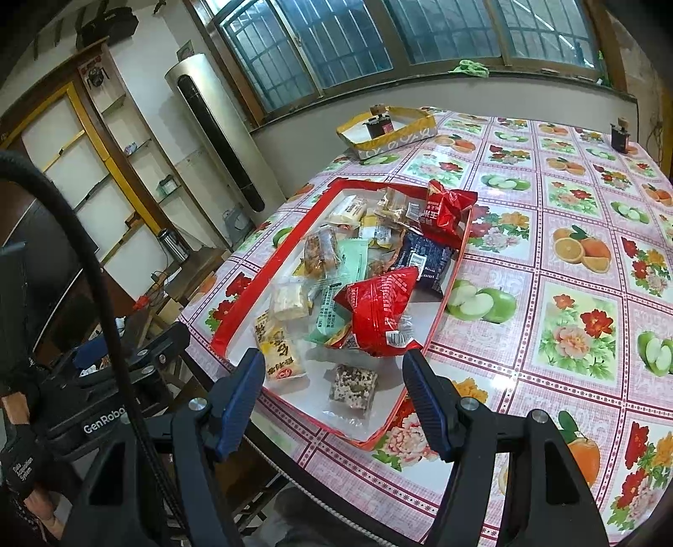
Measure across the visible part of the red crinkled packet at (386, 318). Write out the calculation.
True size ≈ 6.0 cm
Endpoints: (373, 277), (397, 354)
Size in the image = √((397 - 373)² + (354 - 277)²) = 81 px
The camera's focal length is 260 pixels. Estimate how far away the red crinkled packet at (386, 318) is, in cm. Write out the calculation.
Distance from the camera = focal length × true size / size in the image = 260 × 6.0 / 81 = 19.3 cm
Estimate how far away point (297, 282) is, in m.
0.256
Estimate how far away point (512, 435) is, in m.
0.060
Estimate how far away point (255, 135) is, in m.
1.872
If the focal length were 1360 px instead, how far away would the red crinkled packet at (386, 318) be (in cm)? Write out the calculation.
Distance from the camera = focal length × true size / size in the image = 1360 × 6.0 / 81 = 100.7 cm
